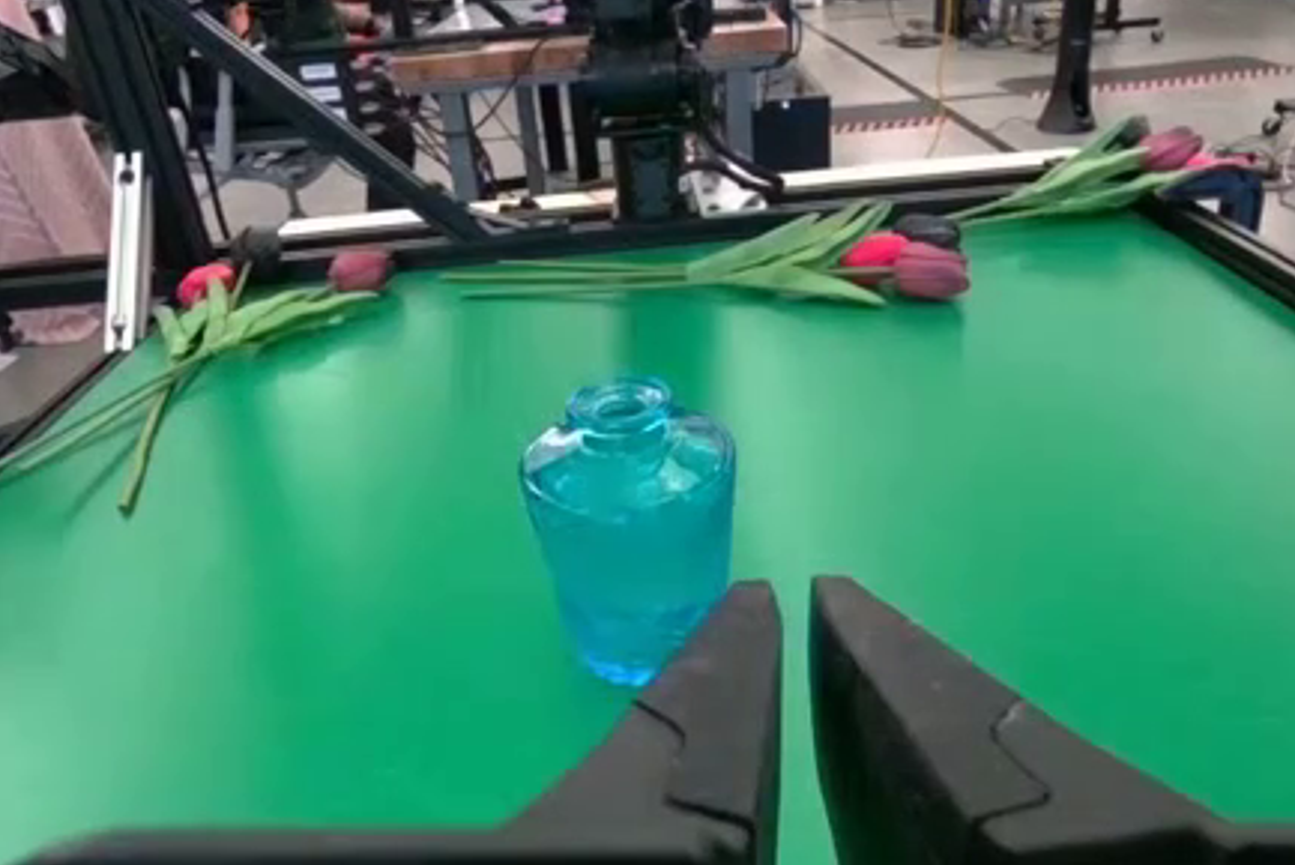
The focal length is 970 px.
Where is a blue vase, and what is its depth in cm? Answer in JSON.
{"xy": [629, 471], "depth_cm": 29.1}
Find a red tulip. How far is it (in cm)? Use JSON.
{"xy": [934, 270], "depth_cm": 59.4}
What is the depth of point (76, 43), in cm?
65.8
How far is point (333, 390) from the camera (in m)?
0.563
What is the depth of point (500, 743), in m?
0.318
